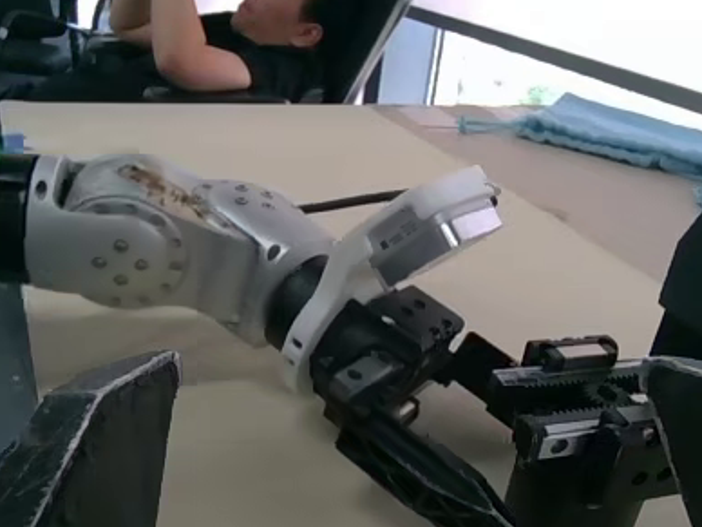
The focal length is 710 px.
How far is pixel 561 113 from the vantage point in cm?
85.1

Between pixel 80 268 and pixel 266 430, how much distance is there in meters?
0.10

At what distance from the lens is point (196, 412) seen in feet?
0.97

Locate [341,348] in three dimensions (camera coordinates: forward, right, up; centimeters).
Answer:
(26.0, -0.3, -3.1)

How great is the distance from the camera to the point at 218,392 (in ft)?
1.02

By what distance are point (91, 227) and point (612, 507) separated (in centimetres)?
21.3

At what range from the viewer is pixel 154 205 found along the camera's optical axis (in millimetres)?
287

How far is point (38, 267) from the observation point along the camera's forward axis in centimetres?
28.6

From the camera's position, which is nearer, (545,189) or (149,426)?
(149,426)

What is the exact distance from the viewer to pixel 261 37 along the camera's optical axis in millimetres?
1339

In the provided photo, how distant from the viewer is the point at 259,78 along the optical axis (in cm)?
121.9

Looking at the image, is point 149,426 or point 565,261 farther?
point 565,261

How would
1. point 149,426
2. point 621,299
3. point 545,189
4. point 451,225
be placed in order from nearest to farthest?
point 149,426 < point 451,225 < point 621,299 < point 545,189

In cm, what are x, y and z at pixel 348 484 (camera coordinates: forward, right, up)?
(26.8, -0.1, -8.4)

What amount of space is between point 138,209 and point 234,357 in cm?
8.9

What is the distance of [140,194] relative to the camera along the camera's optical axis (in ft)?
0.95

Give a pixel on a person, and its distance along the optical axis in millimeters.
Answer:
[225,29], 1385 millimeters

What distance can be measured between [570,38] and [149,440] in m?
1.29
